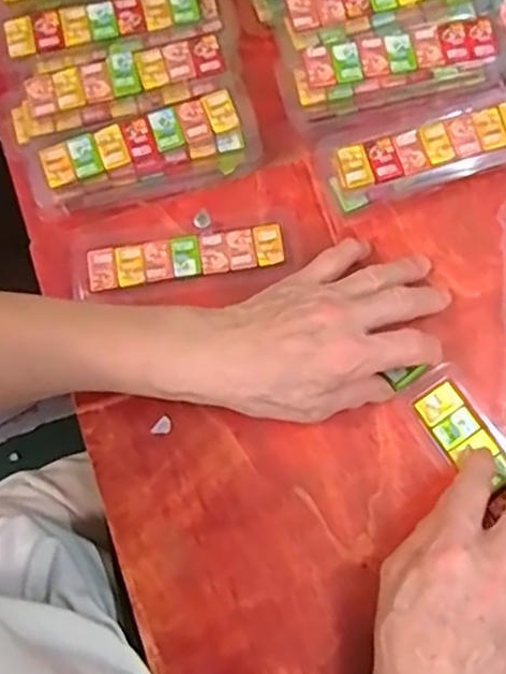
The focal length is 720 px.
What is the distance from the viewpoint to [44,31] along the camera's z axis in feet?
1.494

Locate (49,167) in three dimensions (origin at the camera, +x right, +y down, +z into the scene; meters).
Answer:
(-0.120, -0.100, 0.436)

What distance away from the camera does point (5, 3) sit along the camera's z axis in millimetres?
467

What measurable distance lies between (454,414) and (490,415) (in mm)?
23

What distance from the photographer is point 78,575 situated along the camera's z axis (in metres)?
0.426

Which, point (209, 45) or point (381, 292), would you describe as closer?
point (381, 292)

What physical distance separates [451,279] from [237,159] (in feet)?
0.505

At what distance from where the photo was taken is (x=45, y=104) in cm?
44.8

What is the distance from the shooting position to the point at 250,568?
1.355ft

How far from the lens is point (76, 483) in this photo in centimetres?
53.8

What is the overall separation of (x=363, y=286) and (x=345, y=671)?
0.715ft

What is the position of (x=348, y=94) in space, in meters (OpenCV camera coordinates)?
(0.061, -0.152, 0.451)

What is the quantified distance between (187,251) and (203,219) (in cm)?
2.6

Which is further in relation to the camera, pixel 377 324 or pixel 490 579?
pixel 377 324

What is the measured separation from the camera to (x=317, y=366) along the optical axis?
0.379 meters

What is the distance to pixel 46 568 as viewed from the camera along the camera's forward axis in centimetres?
42.8

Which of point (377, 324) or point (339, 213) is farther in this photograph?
point (339, 213)

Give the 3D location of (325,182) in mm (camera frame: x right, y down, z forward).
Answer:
(47, -99, 460)

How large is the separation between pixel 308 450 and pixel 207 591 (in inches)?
3.90

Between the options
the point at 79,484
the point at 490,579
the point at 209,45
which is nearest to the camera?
the point at 490,579

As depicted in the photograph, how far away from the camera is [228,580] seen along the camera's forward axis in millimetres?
412

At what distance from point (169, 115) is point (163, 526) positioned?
0.246 meters

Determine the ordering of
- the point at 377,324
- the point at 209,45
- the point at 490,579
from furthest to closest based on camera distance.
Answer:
the point at 209,45
the point at 377,324
the point at 490,579
